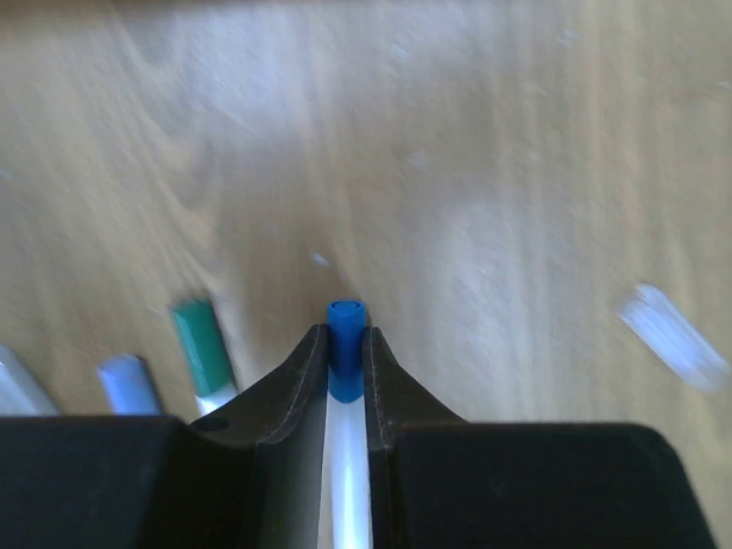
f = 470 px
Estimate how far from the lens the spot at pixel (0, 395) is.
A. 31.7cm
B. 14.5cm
B
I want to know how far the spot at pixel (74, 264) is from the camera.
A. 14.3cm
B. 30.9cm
A
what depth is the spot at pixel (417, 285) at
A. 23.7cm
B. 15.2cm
B
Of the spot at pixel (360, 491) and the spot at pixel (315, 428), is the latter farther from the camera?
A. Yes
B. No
B
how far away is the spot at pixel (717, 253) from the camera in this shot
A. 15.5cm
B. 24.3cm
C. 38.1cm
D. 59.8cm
A
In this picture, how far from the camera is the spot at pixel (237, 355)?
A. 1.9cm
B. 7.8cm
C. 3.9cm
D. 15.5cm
D
